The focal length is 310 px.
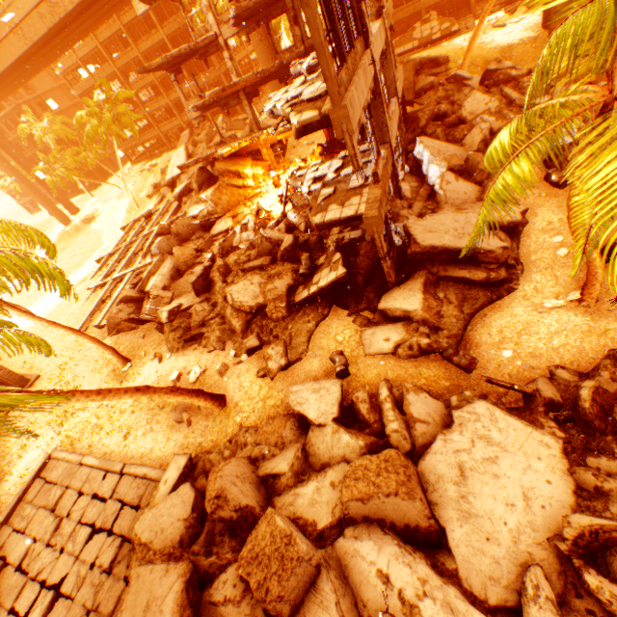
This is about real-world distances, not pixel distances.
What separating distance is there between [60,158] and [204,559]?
194 feet

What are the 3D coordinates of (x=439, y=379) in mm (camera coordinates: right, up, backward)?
(4086, -2216, -9648)

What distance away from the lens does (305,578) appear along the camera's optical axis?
17.9ft

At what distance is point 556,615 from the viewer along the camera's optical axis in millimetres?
4836

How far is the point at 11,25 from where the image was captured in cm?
2909

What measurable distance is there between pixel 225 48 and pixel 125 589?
89.2ft

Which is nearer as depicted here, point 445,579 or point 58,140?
point 445,579

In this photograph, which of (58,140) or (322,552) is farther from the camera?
(58,140)

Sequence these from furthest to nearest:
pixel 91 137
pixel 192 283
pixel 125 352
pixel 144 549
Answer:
pixel 91 137 > pixel 125 352 > pixel 192 283 > pixel 144 549

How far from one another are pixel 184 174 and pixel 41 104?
49813 mm

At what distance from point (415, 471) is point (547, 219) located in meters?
10.4

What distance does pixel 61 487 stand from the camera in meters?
12.1

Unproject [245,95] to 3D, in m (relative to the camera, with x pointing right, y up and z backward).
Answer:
(-4.39, 14.78, -21.45)

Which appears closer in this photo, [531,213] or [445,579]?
[445,579]

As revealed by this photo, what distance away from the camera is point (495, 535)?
5.98m

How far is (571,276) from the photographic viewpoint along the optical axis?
521 centimetres

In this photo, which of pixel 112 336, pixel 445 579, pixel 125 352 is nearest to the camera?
pixel 445 579

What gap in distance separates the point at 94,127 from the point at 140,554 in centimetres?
4224

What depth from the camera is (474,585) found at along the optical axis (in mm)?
5480

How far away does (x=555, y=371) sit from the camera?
8.70 m

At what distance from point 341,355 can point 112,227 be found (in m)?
49.4

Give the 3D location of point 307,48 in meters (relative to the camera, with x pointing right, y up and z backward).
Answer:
(-0.08, 13.55, -16.09)

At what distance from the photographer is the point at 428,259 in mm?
10859
